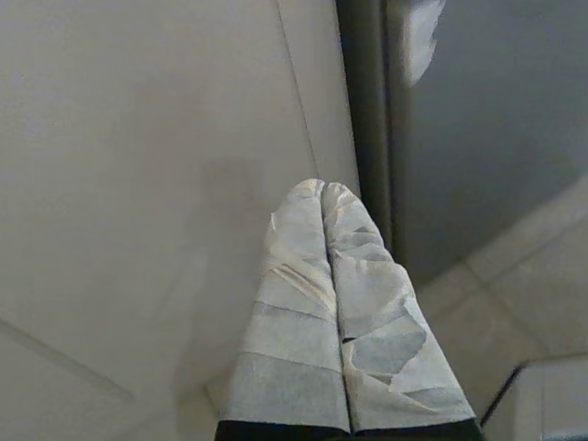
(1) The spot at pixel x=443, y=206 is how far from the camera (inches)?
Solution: 40.2 in.
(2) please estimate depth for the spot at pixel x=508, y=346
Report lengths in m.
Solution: 1.136 m.
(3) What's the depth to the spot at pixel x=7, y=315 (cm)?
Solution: 72.3 cm.
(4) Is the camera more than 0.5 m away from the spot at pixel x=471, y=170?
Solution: Yes.
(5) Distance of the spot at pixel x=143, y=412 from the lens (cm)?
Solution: 113.4 cm.
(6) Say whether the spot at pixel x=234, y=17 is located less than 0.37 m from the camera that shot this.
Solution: No.
